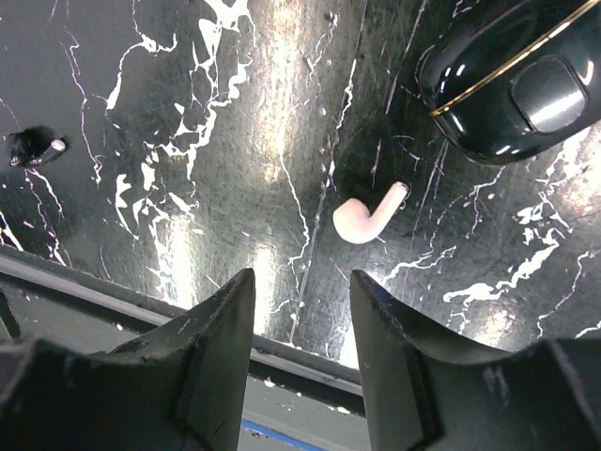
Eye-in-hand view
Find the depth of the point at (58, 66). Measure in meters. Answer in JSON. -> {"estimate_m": 0.159}
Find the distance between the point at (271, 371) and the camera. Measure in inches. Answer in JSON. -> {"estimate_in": 9.6}
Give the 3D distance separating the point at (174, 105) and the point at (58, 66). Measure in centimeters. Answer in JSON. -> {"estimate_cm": 5.7}
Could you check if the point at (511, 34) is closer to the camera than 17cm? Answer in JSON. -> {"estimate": true}
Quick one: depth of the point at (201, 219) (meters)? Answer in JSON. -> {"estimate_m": 0.183}
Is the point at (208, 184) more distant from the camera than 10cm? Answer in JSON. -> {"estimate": true}
